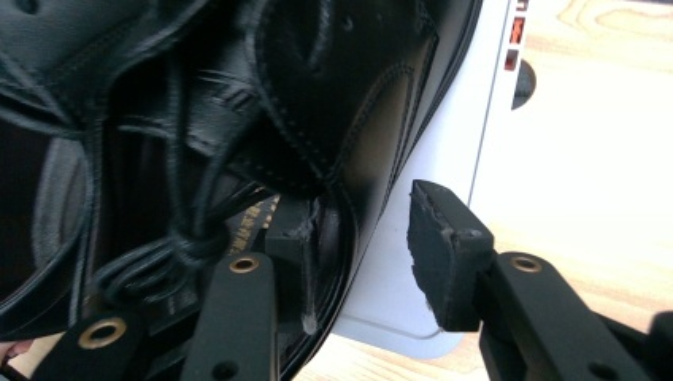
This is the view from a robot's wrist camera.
How much further away from here is point x=345, y=150 than point x=256, y=57, in cm?
2.1 cm.

How much further away from here is point x=415, y=321 than point x=213, y=126, in cm?
7.3 cm.

How much further away from here is point x=476, y=97 than point x=46, y=67, in cm?
5.8 cm.

What is the distance between the camera and point x=375, y=83, in cm?
11.3 cm.

